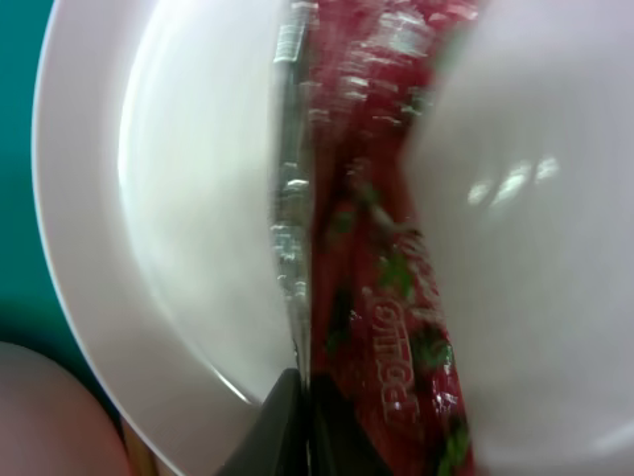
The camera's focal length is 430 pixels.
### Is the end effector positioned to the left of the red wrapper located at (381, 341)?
Yes.

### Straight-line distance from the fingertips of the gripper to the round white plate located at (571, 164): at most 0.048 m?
No.

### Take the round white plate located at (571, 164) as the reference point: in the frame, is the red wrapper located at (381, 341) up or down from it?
Down.

